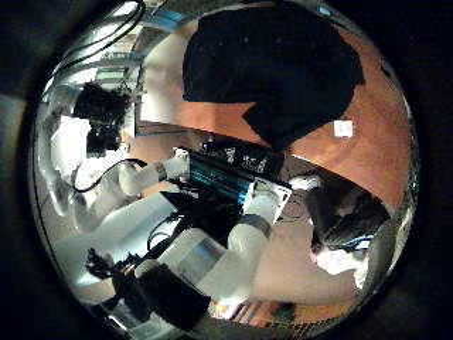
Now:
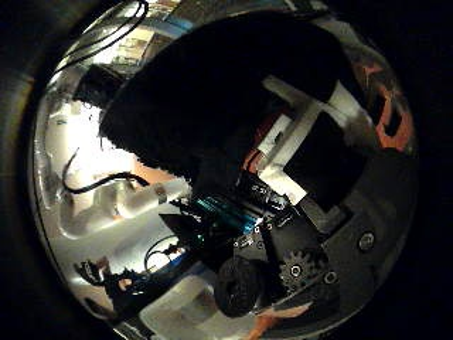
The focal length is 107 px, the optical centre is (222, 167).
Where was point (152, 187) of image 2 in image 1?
[152, 166]
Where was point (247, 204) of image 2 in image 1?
[239, 172]
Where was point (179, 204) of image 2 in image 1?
[179, 183]
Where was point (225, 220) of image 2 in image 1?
[221, 191]
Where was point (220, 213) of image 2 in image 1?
[216, 185]
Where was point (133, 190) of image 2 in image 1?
[135, 169]
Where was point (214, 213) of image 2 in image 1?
[211, 185]
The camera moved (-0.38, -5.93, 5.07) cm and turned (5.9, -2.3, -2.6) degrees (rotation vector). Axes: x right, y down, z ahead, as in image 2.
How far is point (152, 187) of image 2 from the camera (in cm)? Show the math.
Same point in image 1: (152, 166)
Lens distortion: too large to triangulate
Estimated depth: about 39.1 cm
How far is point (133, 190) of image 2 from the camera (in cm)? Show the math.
Same point in image 1: (135, 169)
Lens distortion: too large to triangulate
Estimated depth: about 34.6 cm
